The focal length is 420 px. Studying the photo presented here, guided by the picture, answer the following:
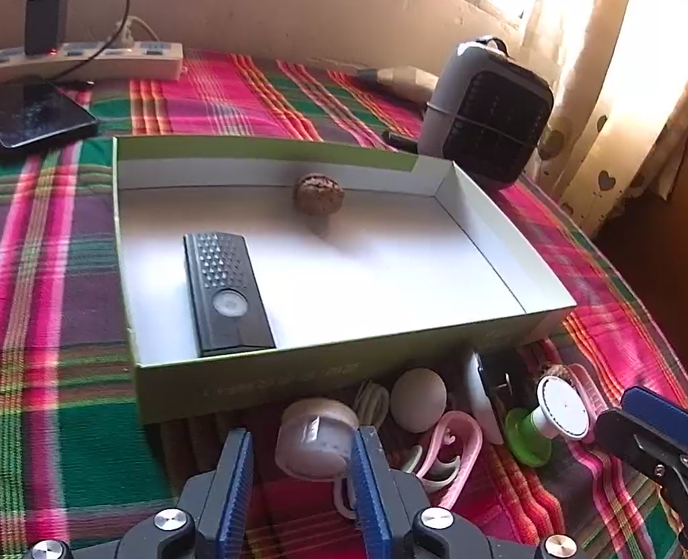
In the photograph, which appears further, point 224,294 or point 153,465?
point 224,294

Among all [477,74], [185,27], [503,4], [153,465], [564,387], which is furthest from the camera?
[503,4]

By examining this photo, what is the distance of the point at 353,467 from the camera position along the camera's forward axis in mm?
100

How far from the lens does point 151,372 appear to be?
0.105 m

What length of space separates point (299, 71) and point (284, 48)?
0.225ft

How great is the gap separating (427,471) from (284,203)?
0.569 ft

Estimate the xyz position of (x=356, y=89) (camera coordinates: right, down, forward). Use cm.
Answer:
(2.2, -26.0, 52.6)

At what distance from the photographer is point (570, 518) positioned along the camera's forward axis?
0.156 meters

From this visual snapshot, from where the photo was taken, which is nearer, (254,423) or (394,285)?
(254,423)

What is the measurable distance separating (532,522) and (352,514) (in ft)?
0.293

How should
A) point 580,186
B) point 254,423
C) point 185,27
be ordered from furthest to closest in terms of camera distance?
point 580,186, point 185,27, point 254,423

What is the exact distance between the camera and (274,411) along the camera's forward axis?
14.8 cm

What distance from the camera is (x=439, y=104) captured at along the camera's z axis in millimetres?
342

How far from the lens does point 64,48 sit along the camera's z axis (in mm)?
315

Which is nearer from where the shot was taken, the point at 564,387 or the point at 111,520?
the point at 111,520

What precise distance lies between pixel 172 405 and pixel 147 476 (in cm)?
2.6

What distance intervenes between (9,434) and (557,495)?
23.5 cm

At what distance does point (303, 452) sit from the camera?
10.9cm

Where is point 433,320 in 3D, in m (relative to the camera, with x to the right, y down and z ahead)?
(0.049, 0.021, 0.220)

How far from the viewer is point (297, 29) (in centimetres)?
52.7

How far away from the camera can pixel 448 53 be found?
2.086 feet

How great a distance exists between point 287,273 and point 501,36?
0.711 meters

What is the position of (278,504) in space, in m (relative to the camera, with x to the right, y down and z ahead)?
(-0.021, 0.074, 0.122)
